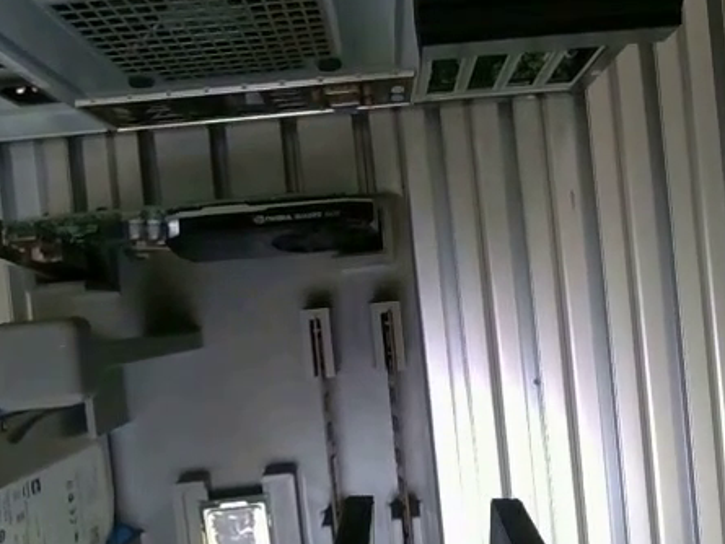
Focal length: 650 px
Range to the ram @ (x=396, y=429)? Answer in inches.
13.5 inches
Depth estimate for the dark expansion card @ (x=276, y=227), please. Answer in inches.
10.9 inches
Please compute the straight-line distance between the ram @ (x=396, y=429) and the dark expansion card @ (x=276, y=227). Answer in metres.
0.134 metres
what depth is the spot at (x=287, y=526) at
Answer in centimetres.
33.2 centimetres
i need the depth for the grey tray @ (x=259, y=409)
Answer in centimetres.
34.4 centimetres
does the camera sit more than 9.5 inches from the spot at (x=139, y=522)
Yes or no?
yes
